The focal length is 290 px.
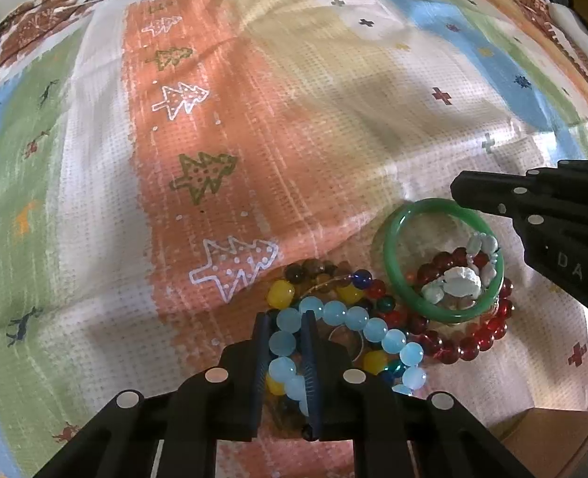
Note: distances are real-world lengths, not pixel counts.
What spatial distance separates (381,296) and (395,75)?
0.17 meters

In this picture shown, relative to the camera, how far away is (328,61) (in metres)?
0.19

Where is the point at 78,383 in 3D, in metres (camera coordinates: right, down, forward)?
(-0.115, 0.076, 0.107)

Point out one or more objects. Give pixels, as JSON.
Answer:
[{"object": "pale blue bead bracelet", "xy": [345, 332]}, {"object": "red bead bracelet", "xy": [467, 341]}]

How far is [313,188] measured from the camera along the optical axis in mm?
150

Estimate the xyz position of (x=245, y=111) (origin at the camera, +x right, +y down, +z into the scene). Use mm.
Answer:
(-31, -84, 174)

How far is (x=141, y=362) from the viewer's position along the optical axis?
0.386 ft

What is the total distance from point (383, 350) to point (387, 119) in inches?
5.52

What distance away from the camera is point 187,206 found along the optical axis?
0.499 ft

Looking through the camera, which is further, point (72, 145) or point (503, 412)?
point (72, 145)

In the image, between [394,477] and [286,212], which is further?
[286,212]

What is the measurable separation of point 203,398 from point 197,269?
73 millimetres

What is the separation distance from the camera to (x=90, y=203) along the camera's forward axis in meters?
0.15

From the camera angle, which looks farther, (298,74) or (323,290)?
(298,74)

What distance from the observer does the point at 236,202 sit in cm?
15.1

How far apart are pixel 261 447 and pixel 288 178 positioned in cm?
13.9

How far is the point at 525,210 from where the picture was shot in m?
0.10

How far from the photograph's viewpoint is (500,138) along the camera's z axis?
0.17m
